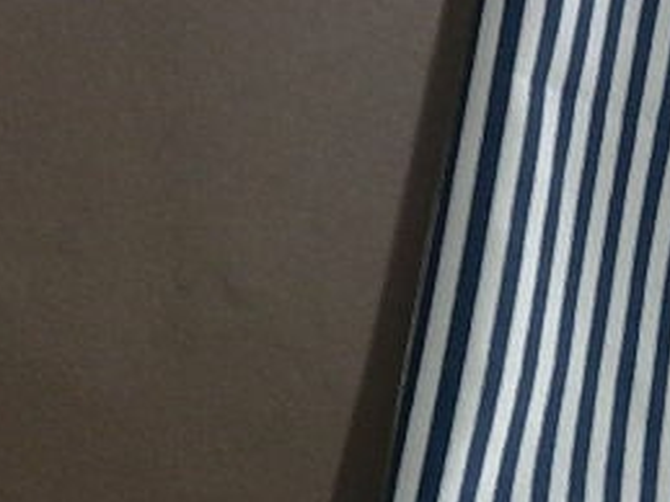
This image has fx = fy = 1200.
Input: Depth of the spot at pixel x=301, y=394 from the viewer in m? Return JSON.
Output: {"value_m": 0.172}
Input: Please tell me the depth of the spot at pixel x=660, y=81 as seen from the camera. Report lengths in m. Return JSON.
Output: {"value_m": 0.188}
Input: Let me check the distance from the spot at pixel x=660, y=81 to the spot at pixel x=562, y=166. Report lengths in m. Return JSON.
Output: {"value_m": 0.023}
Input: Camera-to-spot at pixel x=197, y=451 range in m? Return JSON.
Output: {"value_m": 0.168}
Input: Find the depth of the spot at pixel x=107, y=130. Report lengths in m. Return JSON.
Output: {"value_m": 0.165}
